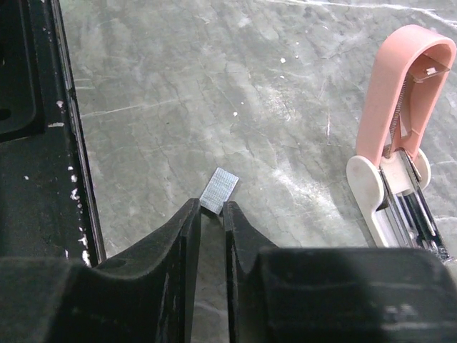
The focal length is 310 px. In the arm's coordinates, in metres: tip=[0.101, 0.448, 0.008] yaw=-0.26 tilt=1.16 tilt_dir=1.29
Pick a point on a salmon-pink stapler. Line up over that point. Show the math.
Salmon-pink stapler: pixel (388, 167)
Spot straight below the gripper: (211, 210)
Gap right in the image ≈ 0.082 m
Gap up in the image ≈ 0.018 m
Image right, in the arm's axes = (cos(yaw), sin(yaw)) = (cos(-0.26), sin(-0.26)) = (0.966, -0.257)
Image up, in the arm's axes = (-sin(yaw), cos(yaw)) = (0.257, 0.966)
Move = gap right · image right + gap up · image up = 0.082 · (0.966, -0.257) + 0.018 · (0.257, 0.966) = (0.084, -0.004) m
Target = tip + move = (0.101, 0.448) + (0.084, -0.004) = (0.185, 0.444) m
Length of the move = √(0.084² + (-0.004)²) = 0.084 m
Lined up before the move (within 0.02 m)? 0.084 ≥ 0.02, so no
